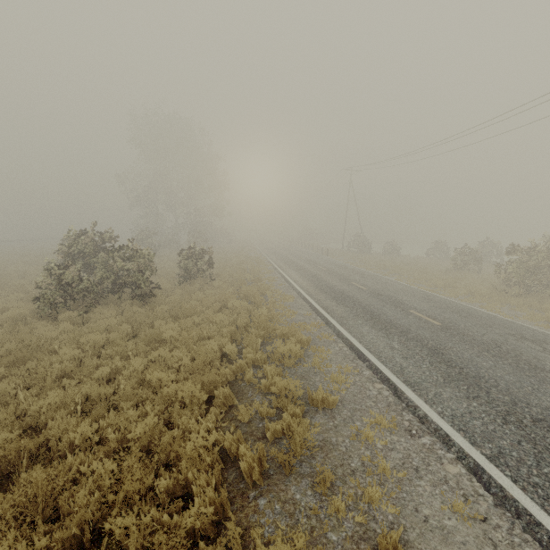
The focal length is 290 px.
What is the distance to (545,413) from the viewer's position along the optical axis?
17.9 feet

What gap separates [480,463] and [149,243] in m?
31.3

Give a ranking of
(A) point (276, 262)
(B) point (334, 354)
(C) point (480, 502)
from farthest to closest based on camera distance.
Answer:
(A) point (276, 262) > (B) point (334, 354) > (C) point (480, 502)

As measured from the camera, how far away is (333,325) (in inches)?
414

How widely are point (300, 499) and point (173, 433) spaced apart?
7.35ft

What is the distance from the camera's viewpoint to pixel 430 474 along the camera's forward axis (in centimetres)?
435

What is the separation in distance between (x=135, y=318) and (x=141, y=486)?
7.91 m

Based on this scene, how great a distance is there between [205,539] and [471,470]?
3979mm

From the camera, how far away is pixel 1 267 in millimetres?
20648

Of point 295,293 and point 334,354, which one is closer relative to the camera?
point 334,354

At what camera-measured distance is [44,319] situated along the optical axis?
1066 centimetres

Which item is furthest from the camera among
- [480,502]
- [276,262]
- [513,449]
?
[276,262]

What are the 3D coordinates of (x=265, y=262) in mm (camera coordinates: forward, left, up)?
(29369, 964, 1301)

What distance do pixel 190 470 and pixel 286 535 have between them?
1590 mm

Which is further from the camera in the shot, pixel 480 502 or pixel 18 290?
pixel 18 290

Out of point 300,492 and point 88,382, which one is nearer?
point 300,492

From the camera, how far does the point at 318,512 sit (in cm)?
371

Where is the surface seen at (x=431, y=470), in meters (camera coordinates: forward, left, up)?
(4.42, -2.43, -3.05)

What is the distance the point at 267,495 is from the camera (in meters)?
3.99

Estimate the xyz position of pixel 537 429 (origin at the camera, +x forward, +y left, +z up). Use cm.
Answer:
(506, -464, -273)

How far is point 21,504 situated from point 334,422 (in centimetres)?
473

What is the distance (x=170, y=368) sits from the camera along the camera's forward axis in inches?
294
